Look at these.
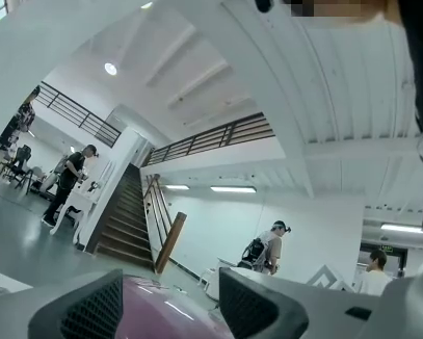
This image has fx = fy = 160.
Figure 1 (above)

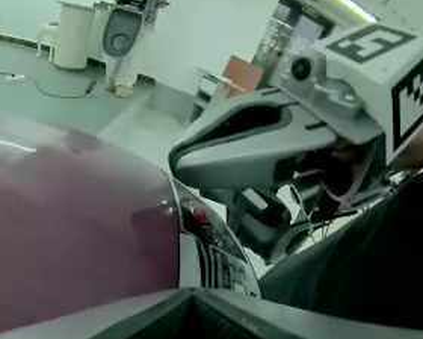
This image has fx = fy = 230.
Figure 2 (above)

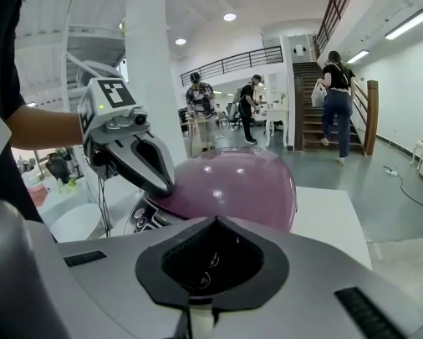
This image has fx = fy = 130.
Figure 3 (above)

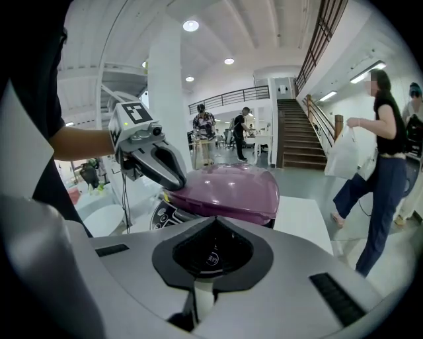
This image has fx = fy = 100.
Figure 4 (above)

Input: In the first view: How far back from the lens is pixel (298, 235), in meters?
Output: 2.70
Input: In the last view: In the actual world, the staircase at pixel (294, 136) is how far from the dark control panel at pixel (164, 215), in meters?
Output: 3.58
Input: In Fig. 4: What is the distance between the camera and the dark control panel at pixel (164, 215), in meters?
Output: 0.16
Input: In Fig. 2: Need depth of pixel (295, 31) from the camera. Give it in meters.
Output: 4.73
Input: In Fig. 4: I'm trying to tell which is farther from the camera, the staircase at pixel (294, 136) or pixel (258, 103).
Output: pixel (258, 103)
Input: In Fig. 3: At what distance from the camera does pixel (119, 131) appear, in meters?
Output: 0.15
